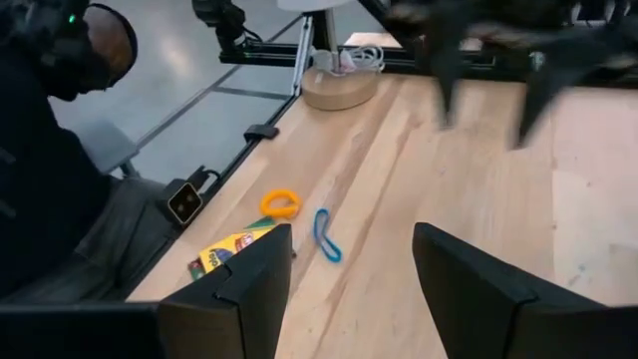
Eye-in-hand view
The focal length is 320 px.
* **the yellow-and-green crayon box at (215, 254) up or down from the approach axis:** down
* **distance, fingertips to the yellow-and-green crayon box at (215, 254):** 12.4in
